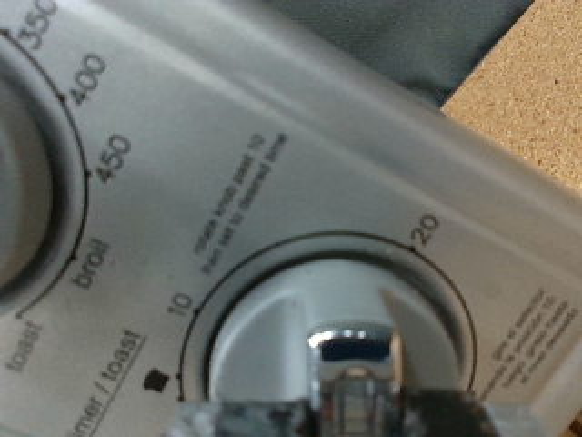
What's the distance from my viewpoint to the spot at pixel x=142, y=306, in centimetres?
7.6 centimetres
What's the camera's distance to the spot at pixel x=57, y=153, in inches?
2.7 inches
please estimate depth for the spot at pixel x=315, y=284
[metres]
0.074 metres
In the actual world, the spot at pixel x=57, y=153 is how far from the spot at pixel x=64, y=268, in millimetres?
15 millimetres
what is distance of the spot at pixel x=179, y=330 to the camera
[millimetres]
77 millimetres
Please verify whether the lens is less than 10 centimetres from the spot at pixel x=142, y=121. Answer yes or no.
yes
